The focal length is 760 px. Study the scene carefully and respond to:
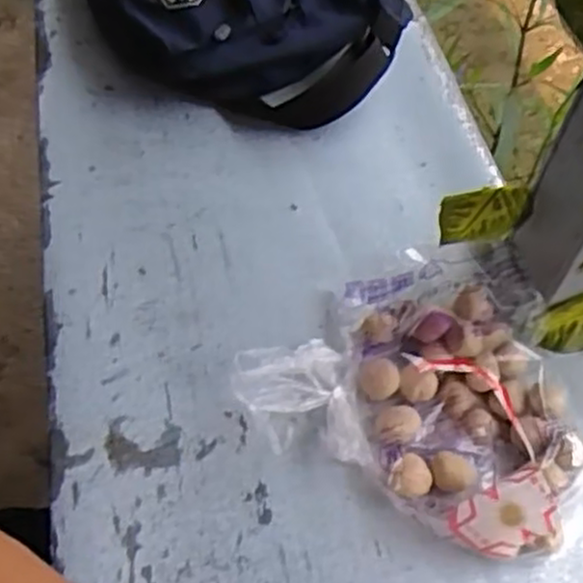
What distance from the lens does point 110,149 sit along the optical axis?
0.68 metres

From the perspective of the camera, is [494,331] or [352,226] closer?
[494,331]

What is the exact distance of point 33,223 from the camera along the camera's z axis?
149.5 cm

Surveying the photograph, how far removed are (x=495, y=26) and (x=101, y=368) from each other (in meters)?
1.94

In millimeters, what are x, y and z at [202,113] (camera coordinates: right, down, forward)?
(-85, -171, 716)

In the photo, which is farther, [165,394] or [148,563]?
[165,394]

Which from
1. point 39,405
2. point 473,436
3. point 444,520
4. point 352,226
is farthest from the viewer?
point 39,405

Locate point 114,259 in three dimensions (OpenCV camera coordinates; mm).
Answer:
(-146, -27, 630)

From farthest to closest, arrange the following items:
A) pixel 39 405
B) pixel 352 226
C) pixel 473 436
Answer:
pixel 39 405
pixel 352 226
pixel 473 436

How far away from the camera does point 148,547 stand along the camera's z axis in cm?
52.4

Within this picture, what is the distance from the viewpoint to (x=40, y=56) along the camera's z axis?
72.7 cm

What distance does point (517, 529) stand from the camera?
489 mm

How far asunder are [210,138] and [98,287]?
0.585 ft

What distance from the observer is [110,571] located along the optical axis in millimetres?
515

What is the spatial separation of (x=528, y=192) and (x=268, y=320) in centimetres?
22.5

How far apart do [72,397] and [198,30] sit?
340 millimetres

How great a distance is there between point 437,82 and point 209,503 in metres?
0.44

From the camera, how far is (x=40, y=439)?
133.0 centimetres

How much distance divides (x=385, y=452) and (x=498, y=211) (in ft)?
0.66

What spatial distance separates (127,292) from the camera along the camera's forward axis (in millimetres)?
616

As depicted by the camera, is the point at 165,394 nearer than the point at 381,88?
Yes

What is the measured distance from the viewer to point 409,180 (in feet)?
2.23

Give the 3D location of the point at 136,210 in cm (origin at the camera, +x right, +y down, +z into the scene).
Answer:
(-13.3, -7.0, 65.2)
